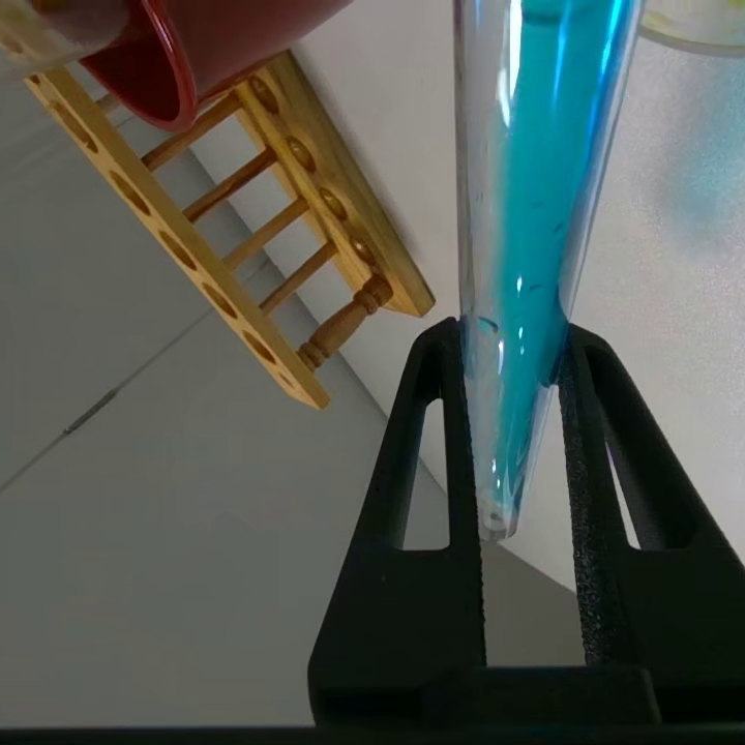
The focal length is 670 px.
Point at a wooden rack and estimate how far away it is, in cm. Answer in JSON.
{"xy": [272, 105], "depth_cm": 30.7}
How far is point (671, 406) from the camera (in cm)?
27.8
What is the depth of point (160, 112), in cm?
17.0
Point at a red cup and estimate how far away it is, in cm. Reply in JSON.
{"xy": [212, 39], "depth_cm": 13.7}
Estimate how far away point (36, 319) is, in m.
0.45
